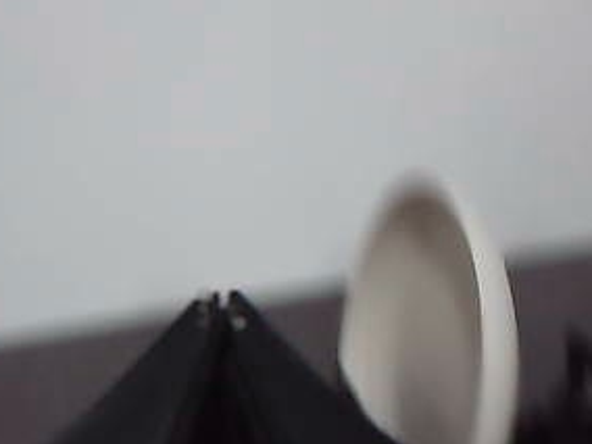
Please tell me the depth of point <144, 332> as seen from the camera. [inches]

32.1 inches, roughly.

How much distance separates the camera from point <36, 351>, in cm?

Roughly 81.0 centimetres.

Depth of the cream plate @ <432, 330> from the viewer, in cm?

Its depth is about 54.5 centimetres.

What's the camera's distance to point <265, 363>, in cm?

Its depth is about 10.9 centimetres.

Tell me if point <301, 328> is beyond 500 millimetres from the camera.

Yes.

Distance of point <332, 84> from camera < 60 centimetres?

No.

